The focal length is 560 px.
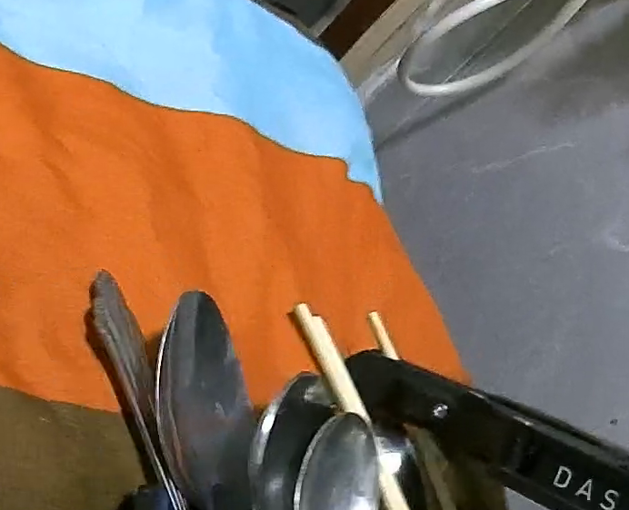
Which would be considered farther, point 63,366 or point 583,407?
point 583,407

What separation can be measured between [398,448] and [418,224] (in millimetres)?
770

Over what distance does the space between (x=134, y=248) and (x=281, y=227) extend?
8.7cm

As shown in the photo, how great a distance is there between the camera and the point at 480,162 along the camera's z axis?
2.899ft

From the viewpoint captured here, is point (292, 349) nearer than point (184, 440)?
No

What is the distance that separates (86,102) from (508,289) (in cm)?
71.3

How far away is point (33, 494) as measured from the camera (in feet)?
0.340

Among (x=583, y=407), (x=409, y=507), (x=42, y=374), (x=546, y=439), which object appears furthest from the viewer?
(x=583, y=407)

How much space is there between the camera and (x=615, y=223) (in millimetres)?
707

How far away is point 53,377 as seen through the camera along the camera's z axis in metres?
0.127

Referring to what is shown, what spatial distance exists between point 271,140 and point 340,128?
0.081 meters

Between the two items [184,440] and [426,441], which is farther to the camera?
[426,441]

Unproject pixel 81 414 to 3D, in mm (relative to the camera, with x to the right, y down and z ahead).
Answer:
(-58, 39, 126)

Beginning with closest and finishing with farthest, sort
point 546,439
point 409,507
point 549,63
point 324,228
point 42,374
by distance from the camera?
point 42,374 → point 546,439 → point 409,507 → point 324,228 → point 549,63

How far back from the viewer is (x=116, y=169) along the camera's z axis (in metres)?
0.200

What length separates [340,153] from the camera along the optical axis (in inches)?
13.59

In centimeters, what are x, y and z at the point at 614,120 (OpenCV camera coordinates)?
(45.2, -21.5, 73.0)

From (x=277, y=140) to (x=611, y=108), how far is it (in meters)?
0.662

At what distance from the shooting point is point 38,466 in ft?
0.357

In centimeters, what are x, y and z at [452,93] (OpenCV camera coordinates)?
(23.0, -26.5, 86.3)

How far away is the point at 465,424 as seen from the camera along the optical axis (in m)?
0.175

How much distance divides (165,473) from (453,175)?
860 millimetres

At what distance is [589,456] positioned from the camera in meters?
0.144
